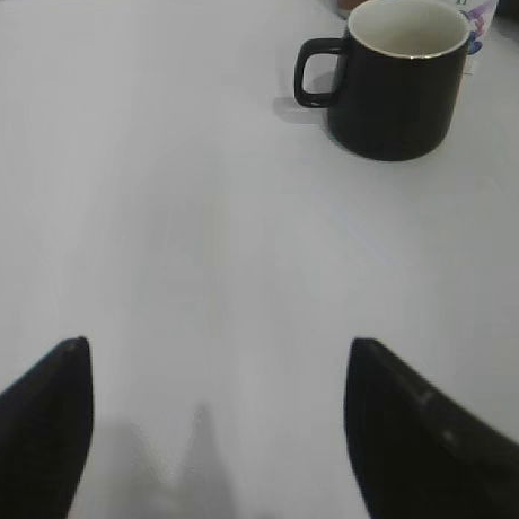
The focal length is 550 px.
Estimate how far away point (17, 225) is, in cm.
38.7
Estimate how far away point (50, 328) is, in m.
0.33
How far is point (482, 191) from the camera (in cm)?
38.3
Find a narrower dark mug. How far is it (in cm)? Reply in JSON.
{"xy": [402, 45], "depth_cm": 41.4}
